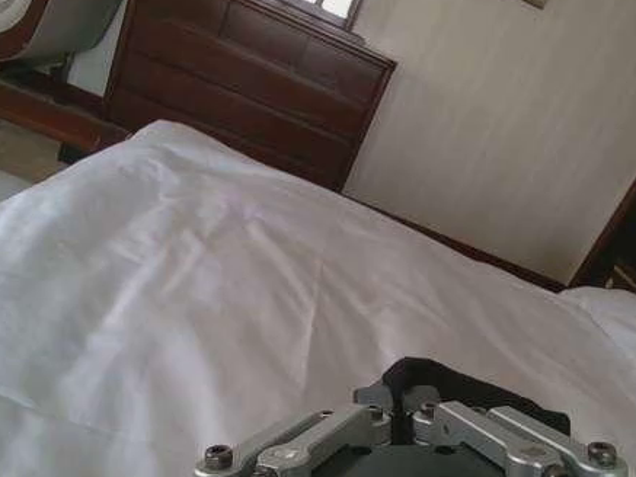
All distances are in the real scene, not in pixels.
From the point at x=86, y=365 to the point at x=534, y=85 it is 3.0 m.
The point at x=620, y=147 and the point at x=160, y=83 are 2.4 m apart.
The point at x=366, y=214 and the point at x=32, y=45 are 1.8 m apart.
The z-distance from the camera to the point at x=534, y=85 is 3.0 m.
